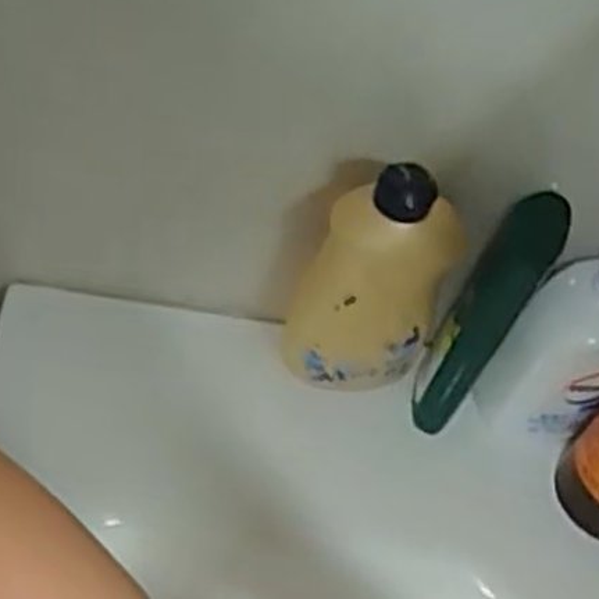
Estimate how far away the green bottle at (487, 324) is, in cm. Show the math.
Endpoints: (559, 193), (411, 417)
True size ≈ 16.6 cm
Apparent size = sqrt((559 - 411)^2 + (417 - 193)^2) = 268 px
Focal length ≈ 970 px
Distance from the camera = focal length * true size / apparent size = 970 * 16.6 / 268 = 60.1 cm
